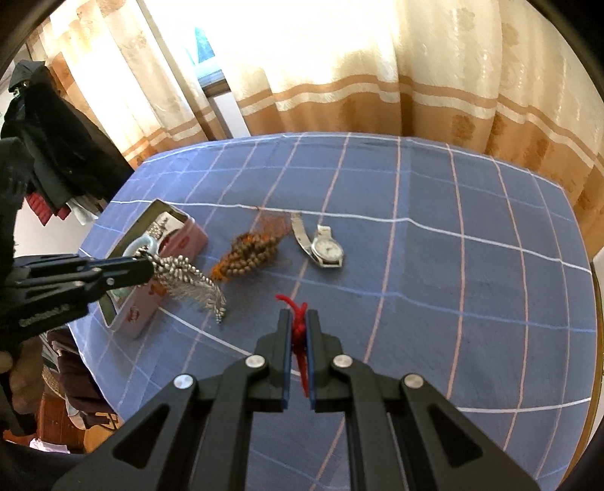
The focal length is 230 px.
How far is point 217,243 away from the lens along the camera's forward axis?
0.308 meters

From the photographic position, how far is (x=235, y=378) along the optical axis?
0.226 feet

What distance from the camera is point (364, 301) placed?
21.1 cm

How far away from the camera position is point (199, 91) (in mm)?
695

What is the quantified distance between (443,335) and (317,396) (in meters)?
0.167

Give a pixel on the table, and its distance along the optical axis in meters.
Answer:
(453, 264), 0.202 meters

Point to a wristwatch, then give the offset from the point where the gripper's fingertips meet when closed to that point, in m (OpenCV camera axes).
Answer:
[327, 249], offset (0.033, -0.045, 0.114)

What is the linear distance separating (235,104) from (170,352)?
94.0 cm

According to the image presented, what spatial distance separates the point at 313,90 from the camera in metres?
0.566

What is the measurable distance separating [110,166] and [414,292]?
1380 millimetres

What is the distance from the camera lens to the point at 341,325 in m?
0.206

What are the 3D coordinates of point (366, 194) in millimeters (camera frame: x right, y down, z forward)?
(92, -82, 282)

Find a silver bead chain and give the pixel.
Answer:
[189,281]

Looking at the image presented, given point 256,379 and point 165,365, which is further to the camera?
point 165,365

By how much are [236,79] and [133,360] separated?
813 millimetres

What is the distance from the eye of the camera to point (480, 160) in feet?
0.857

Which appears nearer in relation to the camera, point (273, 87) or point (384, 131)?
point (273, 87)

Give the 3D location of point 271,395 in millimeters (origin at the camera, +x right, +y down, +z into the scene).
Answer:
(-8, 46, 67)

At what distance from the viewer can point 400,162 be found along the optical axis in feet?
0.970

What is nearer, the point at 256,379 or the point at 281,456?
the point at 256,379

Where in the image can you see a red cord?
[298, 321]
